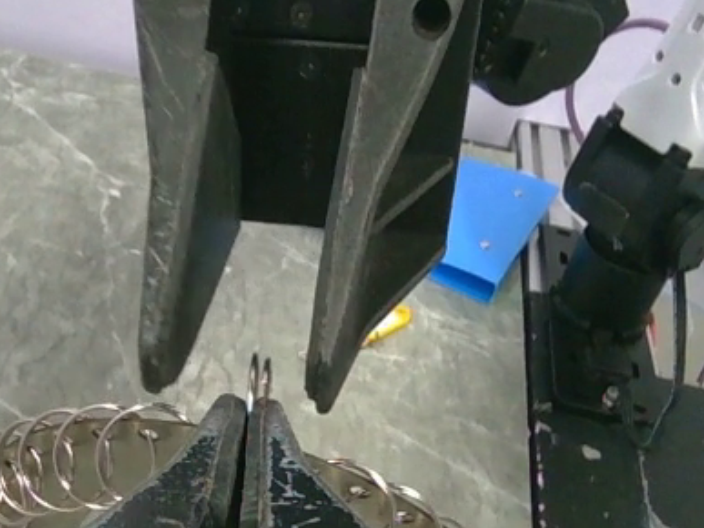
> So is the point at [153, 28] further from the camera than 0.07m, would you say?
Yes.
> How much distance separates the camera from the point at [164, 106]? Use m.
0.158m.
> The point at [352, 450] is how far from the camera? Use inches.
17.6in.
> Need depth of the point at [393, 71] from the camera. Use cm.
15.8cm.
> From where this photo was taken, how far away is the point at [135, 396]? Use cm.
44.9cm.
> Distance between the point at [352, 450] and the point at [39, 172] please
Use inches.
13.6in.
